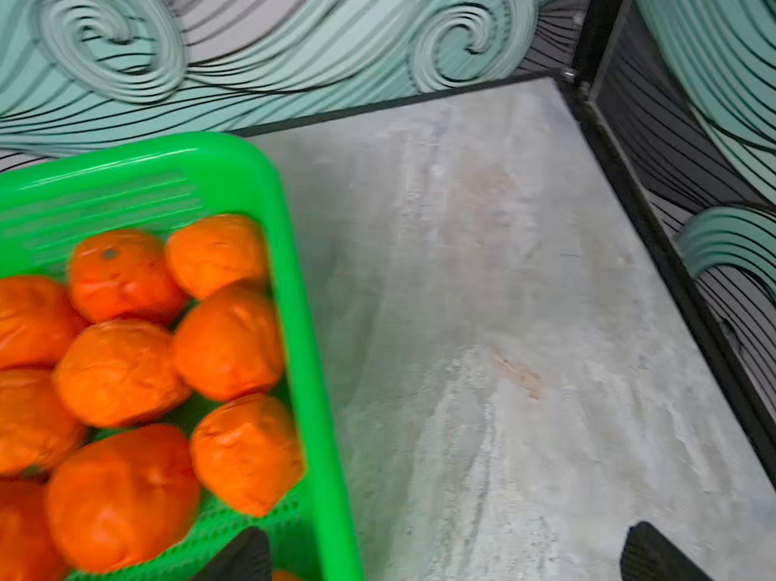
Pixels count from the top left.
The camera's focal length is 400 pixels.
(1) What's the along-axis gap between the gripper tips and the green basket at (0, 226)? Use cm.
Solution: 21.6
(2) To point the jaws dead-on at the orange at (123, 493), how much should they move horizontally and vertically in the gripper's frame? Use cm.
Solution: left: 17.4 and down: 9.3
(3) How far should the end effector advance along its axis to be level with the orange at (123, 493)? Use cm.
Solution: 9.4
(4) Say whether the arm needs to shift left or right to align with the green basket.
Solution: left
